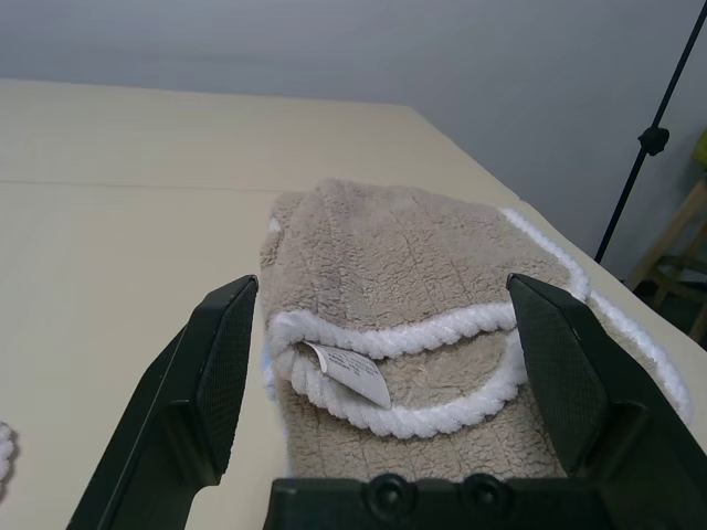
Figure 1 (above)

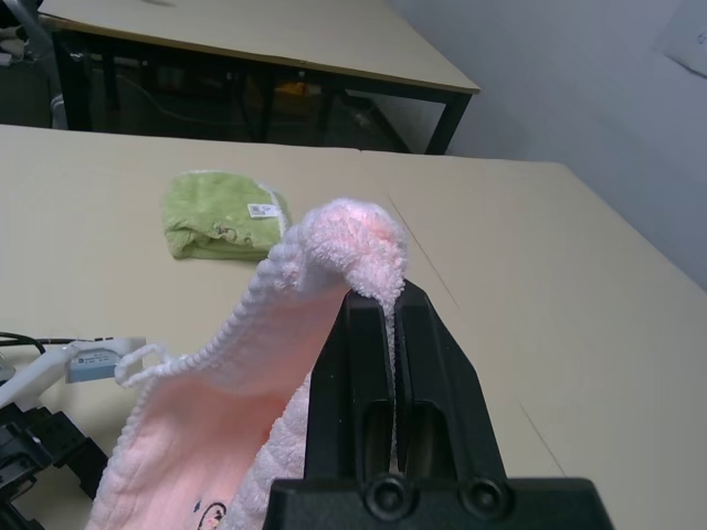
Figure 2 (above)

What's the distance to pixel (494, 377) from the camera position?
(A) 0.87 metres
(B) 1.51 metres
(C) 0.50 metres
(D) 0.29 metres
(C) 0.50 metres

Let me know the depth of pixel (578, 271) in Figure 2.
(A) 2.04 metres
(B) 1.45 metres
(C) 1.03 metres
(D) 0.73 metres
(D) 0.73 metres

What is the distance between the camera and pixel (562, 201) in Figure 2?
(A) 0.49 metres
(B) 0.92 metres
(B) 0.92 metres

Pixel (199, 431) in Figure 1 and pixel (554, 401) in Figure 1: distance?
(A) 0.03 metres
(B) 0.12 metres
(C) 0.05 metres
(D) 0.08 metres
(D) 0.08 metres

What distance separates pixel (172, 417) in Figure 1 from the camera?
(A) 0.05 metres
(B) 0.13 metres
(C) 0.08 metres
(C) 0.08 metres

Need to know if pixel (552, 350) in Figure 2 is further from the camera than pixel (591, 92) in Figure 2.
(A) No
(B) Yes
(A) No

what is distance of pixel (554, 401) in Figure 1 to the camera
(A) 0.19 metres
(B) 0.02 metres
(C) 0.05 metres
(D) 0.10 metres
(D) 0.10 metres

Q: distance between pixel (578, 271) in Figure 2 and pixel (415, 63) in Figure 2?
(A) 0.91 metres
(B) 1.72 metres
(A) 0.91 metres

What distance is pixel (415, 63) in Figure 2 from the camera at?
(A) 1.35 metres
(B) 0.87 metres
(A) 1.35 metres

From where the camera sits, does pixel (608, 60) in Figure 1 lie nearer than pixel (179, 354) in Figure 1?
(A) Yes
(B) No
(B) No

